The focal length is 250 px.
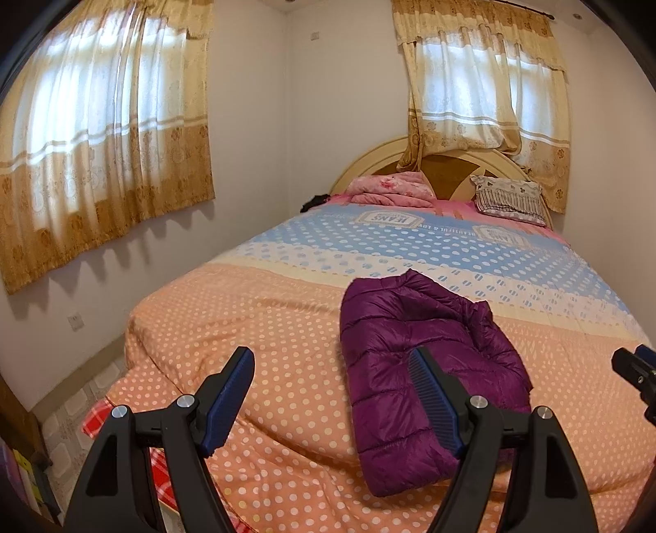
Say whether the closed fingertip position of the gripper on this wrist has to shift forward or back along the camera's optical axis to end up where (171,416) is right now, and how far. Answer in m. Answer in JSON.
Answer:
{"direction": "back", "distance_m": 0.069}

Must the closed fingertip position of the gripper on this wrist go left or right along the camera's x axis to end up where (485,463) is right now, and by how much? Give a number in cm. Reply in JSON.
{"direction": "right", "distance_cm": 4.1}

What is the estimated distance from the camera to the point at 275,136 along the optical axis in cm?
196.9

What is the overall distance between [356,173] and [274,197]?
0.78 metres

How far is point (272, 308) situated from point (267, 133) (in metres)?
1.93

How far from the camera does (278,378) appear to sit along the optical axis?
36.6cm

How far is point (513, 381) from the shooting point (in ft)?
0.80

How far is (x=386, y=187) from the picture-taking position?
4.862 feet

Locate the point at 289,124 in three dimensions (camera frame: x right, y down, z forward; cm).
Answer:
(-38.9, -149.1, 202.8)

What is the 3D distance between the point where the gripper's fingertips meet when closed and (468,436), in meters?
0.08

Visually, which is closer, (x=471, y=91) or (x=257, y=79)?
(x=471, y=91)

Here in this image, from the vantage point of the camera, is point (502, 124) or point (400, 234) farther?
point (502, 124)

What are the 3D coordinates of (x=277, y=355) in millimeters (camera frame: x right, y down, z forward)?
(-89, 124, 410)

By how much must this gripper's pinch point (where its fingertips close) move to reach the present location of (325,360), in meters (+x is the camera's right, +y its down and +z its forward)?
(-0.008, 0.092, 0.268)

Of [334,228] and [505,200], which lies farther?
[505,200]

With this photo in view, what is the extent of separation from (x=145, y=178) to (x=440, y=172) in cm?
198.2

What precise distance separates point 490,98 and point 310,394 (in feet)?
6.95

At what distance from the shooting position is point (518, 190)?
133.6cm

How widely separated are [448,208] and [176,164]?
1.73m

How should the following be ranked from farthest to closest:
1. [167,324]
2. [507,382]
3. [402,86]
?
1. [402,86]
2. [167,324]
3. [507,382]

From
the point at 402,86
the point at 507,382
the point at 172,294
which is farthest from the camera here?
the point at 402,86

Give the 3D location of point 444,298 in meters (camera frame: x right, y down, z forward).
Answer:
(0.176, 0.026, 0.363)

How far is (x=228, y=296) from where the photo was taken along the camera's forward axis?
1.889 feet

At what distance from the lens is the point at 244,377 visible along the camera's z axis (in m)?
0.10

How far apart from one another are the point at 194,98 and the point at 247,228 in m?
1.14

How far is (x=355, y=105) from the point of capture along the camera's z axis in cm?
172.6

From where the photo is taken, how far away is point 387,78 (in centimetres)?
150.1
